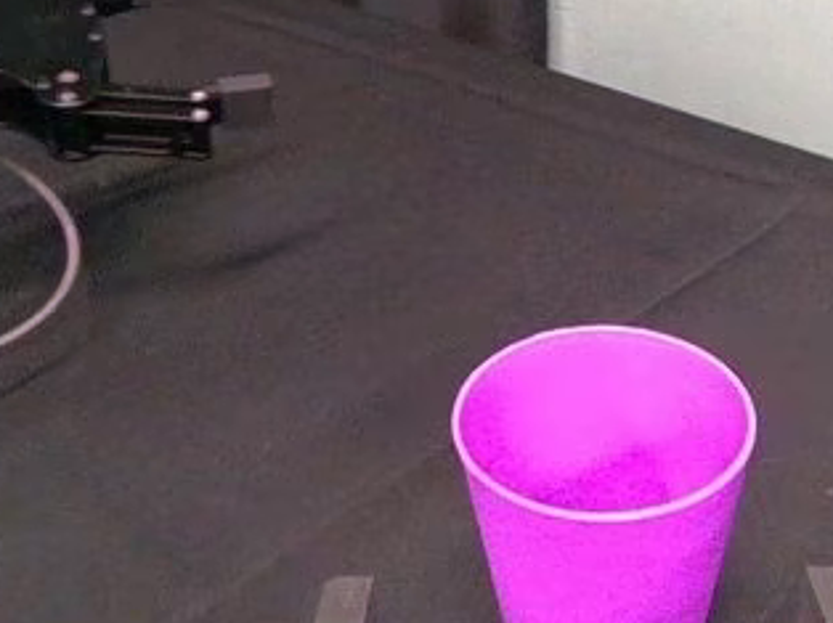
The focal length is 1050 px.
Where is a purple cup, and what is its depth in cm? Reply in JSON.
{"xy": [603, 441], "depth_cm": 26.0}
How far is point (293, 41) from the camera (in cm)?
67.8
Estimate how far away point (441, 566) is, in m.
0.295
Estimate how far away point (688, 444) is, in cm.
24.8
